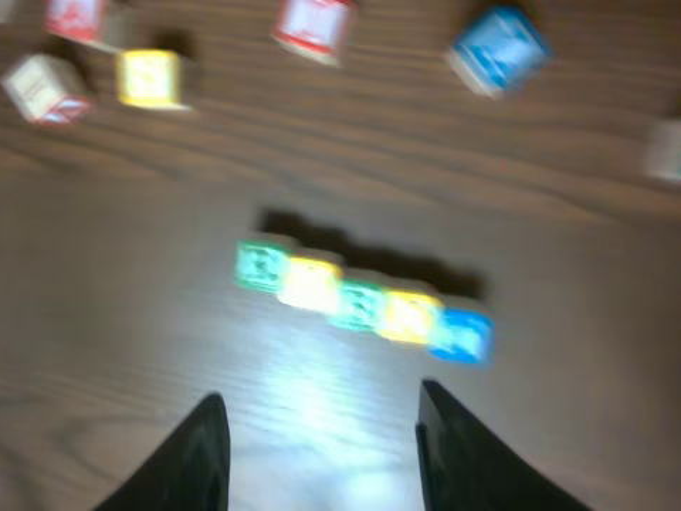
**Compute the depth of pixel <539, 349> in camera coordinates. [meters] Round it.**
Around 0.30m.

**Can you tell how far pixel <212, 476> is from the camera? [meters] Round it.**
Its depth is about 0.08m.

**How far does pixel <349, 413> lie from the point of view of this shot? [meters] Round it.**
I'd estimate 0.32m.

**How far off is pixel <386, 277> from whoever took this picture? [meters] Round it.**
Depth: 0.30m.

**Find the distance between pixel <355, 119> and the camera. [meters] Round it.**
Depth: 0.28m.

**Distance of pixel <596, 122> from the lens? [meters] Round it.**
I'd say 0.27m.

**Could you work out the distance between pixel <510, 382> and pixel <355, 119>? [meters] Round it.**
Around 0.20m, point to point.

